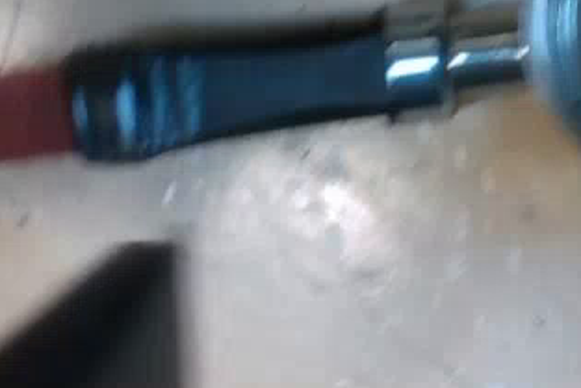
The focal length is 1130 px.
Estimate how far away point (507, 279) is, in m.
0.260
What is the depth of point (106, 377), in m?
0.095
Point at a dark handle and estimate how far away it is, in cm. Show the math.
Position in the image: (143, 101)
Edge pixels: (71, 109), (383, 74)
Size in pixels = √((383 - 71)² + (109 - 74)²) = 314 px
Actual size ≈ 7.0 cm
Distance from the camera = focal length × actual size / size in pixels = 1130 × 7.0 / 314 = 25.2 cm
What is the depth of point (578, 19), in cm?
24.0
